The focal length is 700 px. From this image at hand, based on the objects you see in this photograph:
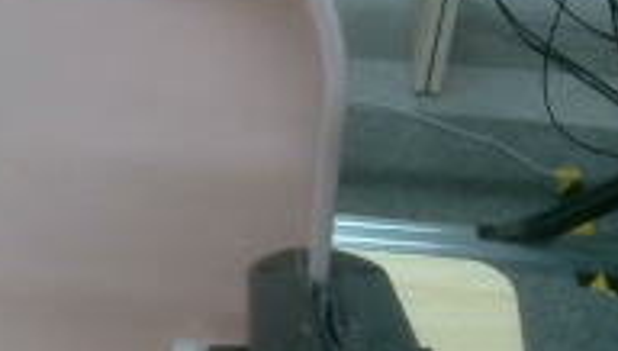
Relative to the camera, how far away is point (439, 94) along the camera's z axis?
1575mm

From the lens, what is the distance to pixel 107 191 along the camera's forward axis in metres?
0.165

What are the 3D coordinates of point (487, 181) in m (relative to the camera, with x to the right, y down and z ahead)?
(0.336, 0.016, 1.373)

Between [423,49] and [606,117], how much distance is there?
0.400 m

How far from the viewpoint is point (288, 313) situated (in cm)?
8.9

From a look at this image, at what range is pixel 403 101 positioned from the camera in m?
1.561

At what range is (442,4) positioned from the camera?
4.867 feet

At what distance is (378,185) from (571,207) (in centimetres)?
34.2

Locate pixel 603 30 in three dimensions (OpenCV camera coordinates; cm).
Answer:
(68.4, -33.2, 175.3)

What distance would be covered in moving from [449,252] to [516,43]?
2.327 ft

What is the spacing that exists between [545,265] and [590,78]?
0.568 meters

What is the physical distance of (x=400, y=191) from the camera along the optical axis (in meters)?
1.346

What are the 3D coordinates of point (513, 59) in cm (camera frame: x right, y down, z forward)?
(45.9, -25.8, 168.0)

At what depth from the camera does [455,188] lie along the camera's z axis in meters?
1.356

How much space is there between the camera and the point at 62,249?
0.170m

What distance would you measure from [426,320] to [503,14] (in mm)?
1549

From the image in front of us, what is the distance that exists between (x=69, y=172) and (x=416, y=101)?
1431 mm

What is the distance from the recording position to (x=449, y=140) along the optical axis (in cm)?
146.4
